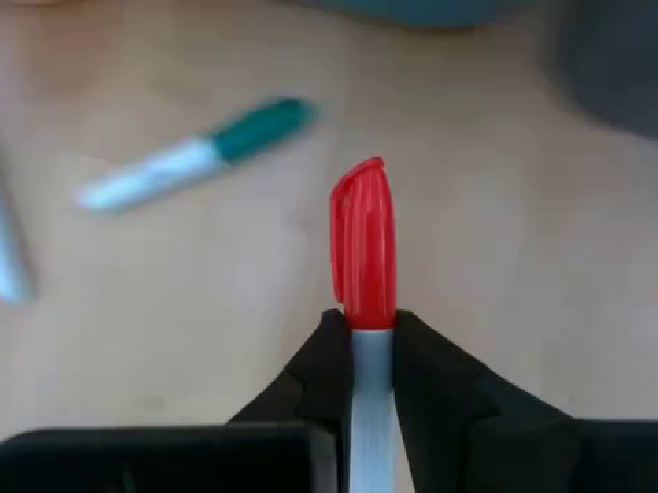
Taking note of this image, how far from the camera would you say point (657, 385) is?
0.498 feet

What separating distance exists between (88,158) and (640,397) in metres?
0.21

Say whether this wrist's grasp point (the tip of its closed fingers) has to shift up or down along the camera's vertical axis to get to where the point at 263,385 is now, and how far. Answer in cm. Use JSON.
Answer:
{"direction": "down", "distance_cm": 2.8}

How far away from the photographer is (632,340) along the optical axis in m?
0.15

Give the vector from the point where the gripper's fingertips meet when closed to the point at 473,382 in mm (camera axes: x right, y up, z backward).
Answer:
(13, -1, 41)

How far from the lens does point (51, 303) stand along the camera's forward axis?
0.15 meters

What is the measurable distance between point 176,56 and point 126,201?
5.6cm

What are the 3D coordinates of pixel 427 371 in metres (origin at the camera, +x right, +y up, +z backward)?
(0.017, -0.021, -0.075)

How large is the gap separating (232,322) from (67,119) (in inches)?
3.77

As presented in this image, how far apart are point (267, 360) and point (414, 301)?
0.06 meters

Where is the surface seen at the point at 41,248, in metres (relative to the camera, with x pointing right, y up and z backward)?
(-0.103, -0.001, -0.157)

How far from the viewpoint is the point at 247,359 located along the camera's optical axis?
0.15 m

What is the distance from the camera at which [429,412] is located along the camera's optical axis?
0.07 m

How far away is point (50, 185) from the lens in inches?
6.26

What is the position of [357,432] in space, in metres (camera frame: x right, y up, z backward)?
(0.006, -0.039, -0.092)

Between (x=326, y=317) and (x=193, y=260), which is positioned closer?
(x=326, y=317)

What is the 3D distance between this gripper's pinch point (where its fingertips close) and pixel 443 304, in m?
0.06

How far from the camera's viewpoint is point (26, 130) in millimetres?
161

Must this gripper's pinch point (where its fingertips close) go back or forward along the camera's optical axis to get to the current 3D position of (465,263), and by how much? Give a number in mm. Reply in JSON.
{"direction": "forward", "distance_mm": 46}

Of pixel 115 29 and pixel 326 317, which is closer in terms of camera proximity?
pixel 326 317

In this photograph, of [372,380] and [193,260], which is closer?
[372,380]

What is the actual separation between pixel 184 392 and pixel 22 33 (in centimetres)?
14.6

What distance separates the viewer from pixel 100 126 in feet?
0.53

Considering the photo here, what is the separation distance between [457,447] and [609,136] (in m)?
0.14

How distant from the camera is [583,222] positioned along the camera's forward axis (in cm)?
15.6
